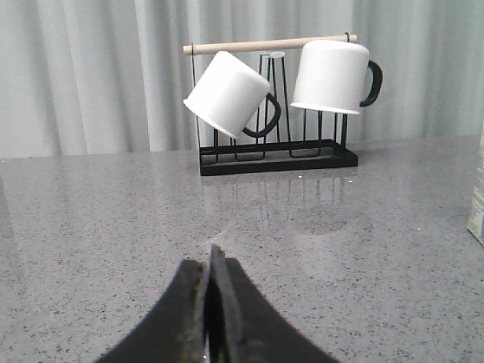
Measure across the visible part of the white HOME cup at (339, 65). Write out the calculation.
True span ≈ 8.3 cm
Edge pixels: (333, 110), (343, 41)
Span in the image = √((343 - 333)² + (110 - 41)²) = 70 px
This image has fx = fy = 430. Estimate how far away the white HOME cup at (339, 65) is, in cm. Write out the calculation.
Depth = focal length × true span / span in the image = 430 × 8.3 / 70 = 51.0 cm
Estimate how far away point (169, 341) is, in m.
0.072
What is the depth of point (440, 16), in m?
0.694
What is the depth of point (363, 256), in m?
0.356
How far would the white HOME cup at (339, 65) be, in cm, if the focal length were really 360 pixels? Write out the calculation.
Depth = focal length × true span / span in the image = 360 × 8.3 / 70 = 42.7 cm
